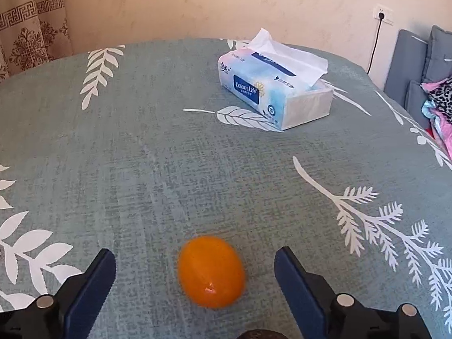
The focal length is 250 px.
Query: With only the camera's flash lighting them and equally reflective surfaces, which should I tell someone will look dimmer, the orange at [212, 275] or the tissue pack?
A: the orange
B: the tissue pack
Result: B: the tissue pack
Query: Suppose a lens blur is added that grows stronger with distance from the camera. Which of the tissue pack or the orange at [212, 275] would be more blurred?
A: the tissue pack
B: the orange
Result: A: the tissue pack
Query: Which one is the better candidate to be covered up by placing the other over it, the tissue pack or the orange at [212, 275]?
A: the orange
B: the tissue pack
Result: A: the orange
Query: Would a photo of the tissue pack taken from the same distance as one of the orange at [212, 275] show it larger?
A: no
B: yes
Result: B: yes
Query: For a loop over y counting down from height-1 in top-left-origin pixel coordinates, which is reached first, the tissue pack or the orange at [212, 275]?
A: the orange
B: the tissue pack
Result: A: the orange
